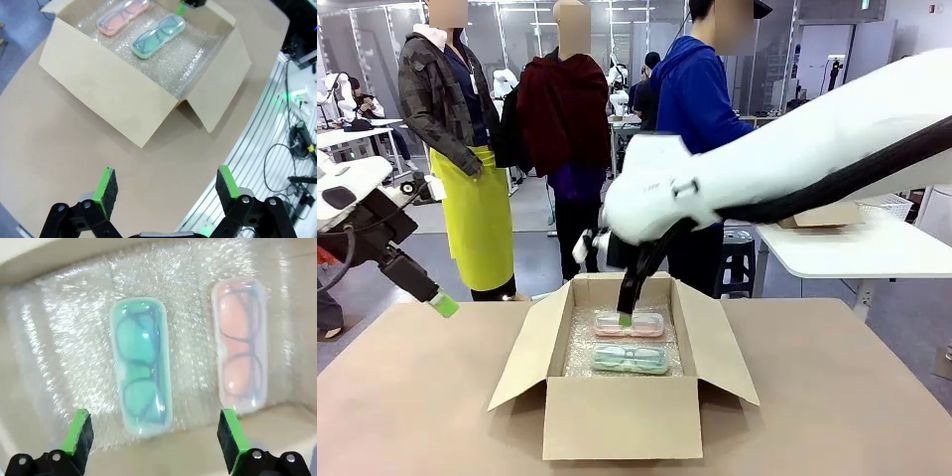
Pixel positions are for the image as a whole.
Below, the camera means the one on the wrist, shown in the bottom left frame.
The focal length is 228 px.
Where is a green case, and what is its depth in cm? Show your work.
Pixel: (141, 366)
Edge pixels: (116, 369), (168, 366)
Size in pixels = sqrt((168 - 116)^2 + (369 - 366)^2) = 52 px
Physical size: about 6.2 cm
Depth = focal length * physical size / size in pixels = 228 * 6.2 / 52 = 27.2 cm
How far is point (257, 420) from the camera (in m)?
0.287
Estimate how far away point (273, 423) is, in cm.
27.2
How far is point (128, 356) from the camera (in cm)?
24.5
